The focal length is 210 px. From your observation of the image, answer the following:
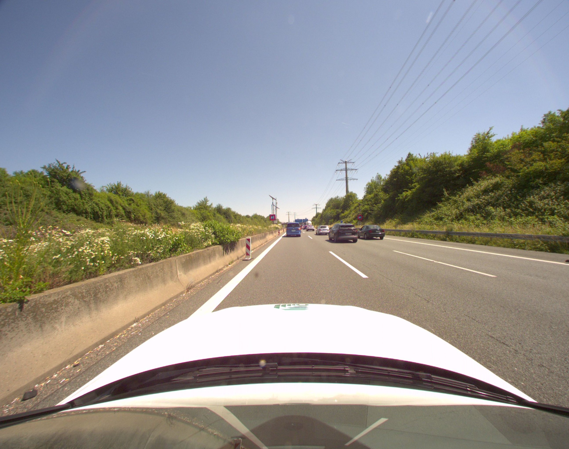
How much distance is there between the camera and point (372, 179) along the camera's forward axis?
62.9 m

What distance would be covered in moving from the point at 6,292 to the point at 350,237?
1661cm

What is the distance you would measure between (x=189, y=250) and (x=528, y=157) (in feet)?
87.9

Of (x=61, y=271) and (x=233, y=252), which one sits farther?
(x=233, y=252)

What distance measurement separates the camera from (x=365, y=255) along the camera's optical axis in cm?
1003

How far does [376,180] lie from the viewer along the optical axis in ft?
207

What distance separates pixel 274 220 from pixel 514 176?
31.8 meters

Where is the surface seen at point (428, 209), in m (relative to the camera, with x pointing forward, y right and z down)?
(30.83, 20.27, -1.93)

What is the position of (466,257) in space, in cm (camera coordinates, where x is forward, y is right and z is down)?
(899, 753, 142)

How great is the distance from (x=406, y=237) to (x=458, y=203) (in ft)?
27.9

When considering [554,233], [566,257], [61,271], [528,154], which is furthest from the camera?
[528,154]

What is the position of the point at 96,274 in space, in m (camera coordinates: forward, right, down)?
(3.41, -3.08, 0.82)

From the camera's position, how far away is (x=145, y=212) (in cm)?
3758

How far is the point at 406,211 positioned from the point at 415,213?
2.57 m

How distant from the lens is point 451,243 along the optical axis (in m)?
14.7

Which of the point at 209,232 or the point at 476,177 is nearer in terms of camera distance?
the point at 209,232

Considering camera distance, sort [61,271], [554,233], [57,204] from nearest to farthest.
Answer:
[61,271]
[554,233]
[57,204]

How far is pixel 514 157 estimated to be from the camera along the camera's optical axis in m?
18.2

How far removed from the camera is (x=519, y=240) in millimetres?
12239

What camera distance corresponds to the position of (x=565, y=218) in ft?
42.9

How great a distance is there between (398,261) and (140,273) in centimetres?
842

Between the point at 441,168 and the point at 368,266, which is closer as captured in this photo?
the point at 368,266

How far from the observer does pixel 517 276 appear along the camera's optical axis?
18.7 ft
